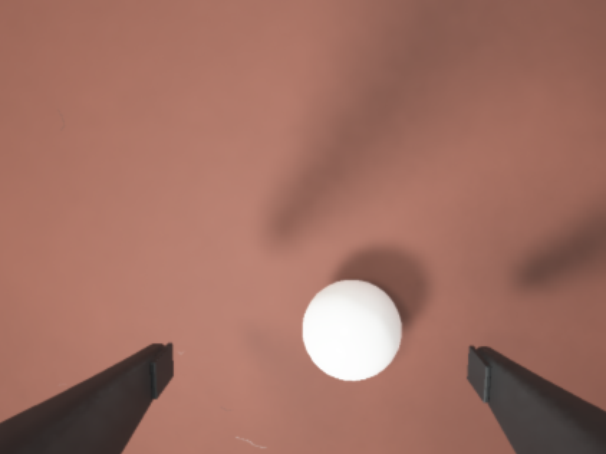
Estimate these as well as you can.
(1) I'd like the distance from the camera to the ball near (352, 329). A rough figure will do.
Solution: About 17 centimeters from the camera.
(2) Guess how far the spot at (543, 362) is from the lens. A rough figure will do.
Solution: The camera is 19 centimeters from the spot at (543, 362).
(3) Which of these two is further from the camera: the spot at (405, 173), the spot at (214, 448)?
Solution: The spot at (214, 448).
